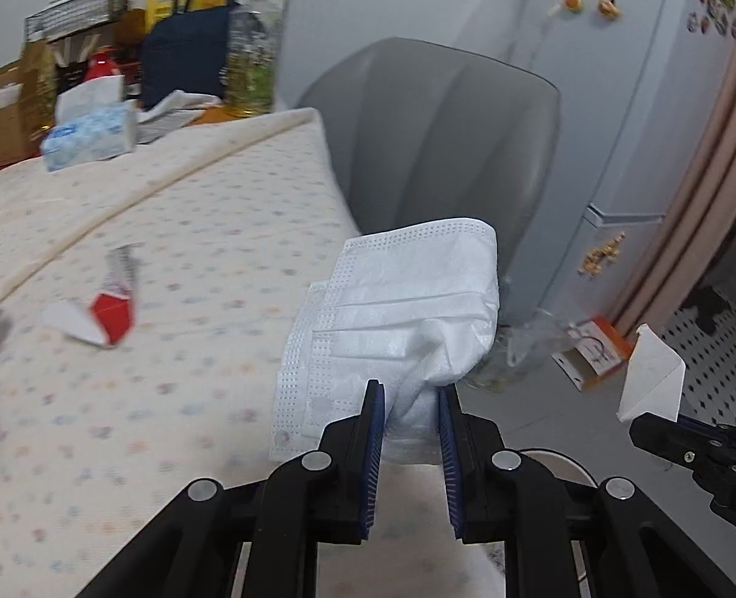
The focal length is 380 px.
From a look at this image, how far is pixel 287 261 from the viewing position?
283 millimetres

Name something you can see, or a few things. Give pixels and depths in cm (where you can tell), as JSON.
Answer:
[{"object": "red-and-white torn wrapper", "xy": [103, 314], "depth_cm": 20.8}, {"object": "tissue box", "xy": [88, 141]}, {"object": "table", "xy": [177, 199], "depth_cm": 33.5}]

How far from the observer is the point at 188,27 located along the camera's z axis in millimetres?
468

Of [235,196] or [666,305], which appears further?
[666,305]

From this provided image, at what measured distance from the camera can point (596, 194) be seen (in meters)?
0.815

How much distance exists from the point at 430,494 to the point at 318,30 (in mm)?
1038

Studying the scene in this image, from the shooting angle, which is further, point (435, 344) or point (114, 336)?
point (114, 336)

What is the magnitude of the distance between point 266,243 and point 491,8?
1.069 meters

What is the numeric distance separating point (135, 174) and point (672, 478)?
1.574 meters

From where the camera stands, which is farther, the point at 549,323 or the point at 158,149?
the point at 549,323

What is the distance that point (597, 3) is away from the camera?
23.64 inches

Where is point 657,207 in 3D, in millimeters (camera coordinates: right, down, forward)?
(906, -293, 899)

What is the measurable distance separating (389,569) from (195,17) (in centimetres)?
76.4

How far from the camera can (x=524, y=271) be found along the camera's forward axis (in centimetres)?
112.7

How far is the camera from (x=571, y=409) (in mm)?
1057

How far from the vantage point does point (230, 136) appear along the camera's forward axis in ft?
1.365

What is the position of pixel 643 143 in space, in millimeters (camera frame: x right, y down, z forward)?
(658, -384, 672)

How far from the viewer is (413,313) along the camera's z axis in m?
0.123
